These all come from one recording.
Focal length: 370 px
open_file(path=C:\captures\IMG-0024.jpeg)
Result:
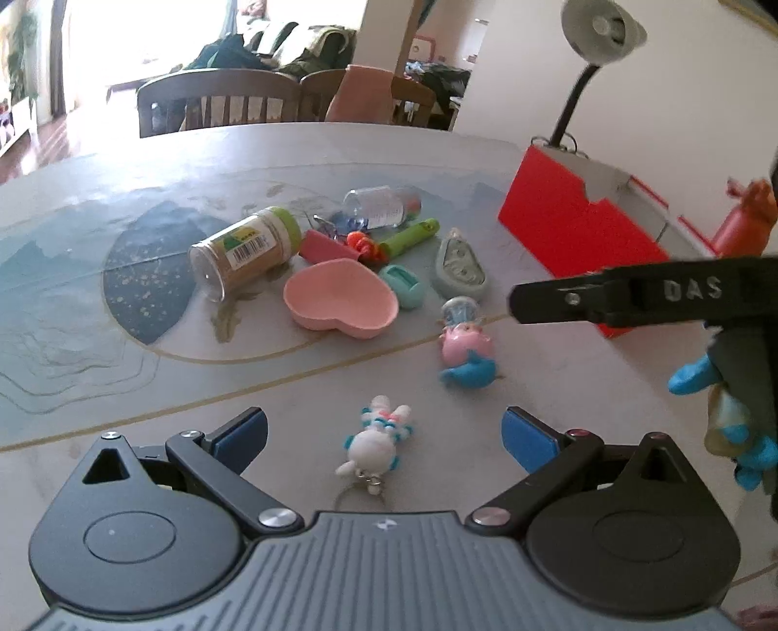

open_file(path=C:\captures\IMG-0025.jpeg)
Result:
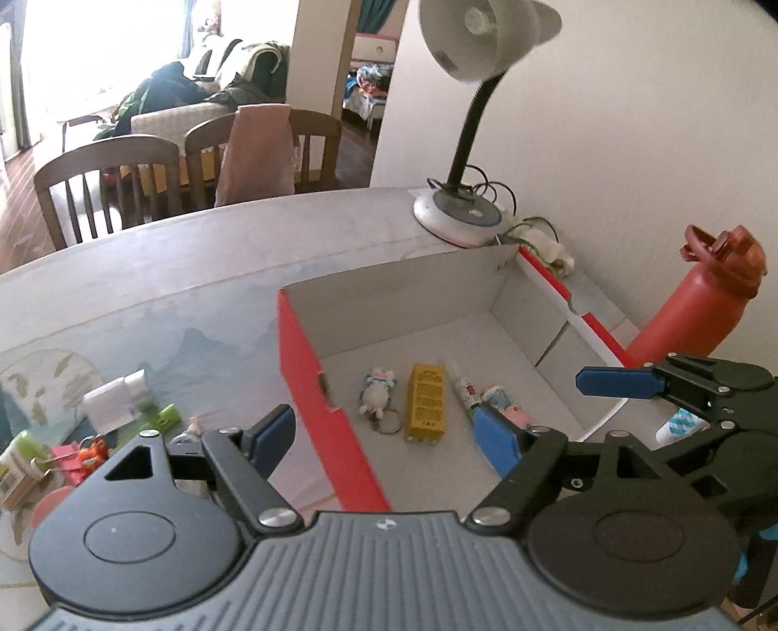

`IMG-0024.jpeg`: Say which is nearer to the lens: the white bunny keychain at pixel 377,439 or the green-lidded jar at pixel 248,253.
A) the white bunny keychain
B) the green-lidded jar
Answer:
A) the white bunny keychain
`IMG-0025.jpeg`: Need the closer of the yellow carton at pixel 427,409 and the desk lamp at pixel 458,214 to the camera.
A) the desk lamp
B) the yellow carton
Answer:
B) the yellow carton
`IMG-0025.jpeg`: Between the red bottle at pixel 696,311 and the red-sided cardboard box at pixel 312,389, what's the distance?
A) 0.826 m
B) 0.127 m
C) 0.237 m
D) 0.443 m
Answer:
D) 0.443 m
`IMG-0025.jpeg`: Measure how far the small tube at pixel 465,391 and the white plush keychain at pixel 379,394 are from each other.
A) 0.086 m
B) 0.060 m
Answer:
A) 0.086 m
